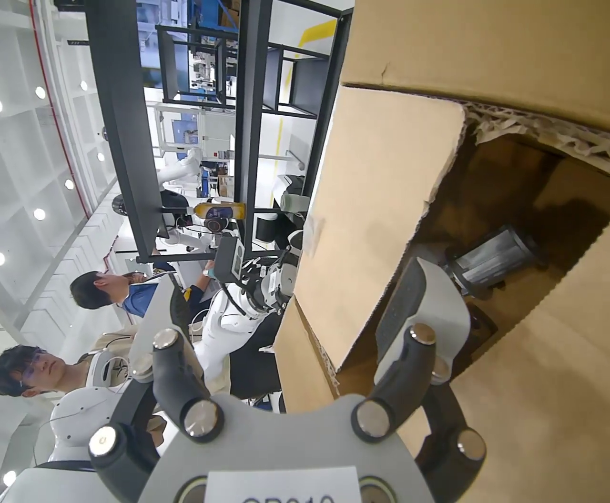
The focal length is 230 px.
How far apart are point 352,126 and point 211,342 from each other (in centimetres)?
49.4

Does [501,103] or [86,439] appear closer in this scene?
[501,103]

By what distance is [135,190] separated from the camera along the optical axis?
0.635 m

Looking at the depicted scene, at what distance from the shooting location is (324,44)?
4.960 feet

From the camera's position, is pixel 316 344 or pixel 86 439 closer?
pixel 316 344

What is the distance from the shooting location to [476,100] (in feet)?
0.277

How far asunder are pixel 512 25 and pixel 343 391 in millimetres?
253

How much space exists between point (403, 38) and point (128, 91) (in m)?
0.777

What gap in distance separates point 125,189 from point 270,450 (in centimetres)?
73.3

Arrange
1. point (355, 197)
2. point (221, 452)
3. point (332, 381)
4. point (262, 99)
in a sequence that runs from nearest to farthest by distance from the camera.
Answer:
1. point (221, 452)
2. point (355, 197)
3. point (332, 381)
4. point (262, 99)

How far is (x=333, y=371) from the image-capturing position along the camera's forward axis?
22.0cm

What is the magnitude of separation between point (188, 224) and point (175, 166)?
0.371 meters

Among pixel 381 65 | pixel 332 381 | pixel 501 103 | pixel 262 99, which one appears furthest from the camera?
pixel 262 99

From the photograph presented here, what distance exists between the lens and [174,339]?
7.7 centimetres

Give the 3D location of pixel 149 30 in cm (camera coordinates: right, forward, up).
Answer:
(-192.0, 268.4, 286.0)

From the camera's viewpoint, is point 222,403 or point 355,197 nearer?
point 222,403

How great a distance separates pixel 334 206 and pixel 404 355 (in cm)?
14.2

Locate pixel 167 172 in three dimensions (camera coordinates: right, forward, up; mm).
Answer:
(-823, 1420, 491)

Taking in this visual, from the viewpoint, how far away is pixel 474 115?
8.8 centimetres

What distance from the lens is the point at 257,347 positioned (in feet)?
3.279

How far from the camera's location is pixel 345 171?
0.573 feet

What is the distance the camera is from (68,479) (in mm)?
317

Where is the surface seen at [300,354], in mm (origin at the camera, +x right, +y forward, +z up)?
(2, 280, -125)
